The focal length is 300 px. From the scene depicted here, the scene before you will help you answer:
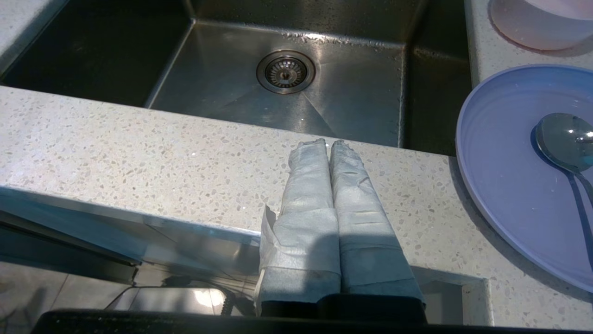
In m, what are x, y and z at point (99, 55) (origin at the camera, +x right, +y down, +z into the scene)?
(-0.301, -0.170, 0.451)

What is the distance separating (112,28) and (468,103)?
0.516 m

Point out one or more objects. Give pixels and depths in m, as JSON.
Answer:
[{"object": "bowl", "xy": [542, 23], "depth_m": 0.287}, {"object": "metal spoon", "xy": [562, 141], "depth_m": 0.243}, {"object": "counter", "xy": [139, 153], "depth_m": 0.265}, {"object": "steel sink", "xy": [361, 93], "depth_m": 0.580}, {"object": "lilac plate", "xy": [509, 162], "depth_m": 0.246}]

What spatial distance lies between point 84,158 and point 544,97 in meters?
0.421

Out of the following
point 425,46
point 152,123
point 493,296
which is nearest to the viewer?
point 493,296

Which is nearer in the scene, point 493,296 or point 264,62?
point 493,296

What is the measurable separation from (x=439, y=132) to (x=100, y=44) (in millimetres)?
507

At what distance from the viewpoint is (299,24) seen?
63.6cm

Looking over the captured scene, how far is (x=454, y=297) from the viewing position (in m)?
0.237

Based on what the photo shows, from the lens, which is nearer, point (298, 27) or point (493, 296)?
point (493, 296)

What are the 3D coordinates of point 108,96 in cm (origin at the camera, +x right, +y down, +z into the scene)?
(-30.5, -11.6, 47.9)

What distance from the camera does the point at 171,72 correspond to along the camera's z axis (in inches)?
24.07

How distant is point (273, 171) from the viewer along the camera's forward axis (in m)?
0.254

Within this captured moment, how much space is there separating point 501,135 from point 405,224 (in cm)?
12.1

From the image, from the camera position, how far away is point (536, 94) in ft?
0.895

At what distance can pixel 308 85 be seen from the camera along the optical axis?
0.592 meters

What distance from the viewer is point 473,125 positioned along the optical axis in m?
0.252

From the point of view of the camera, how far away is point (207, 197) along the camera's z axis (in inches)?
9.65
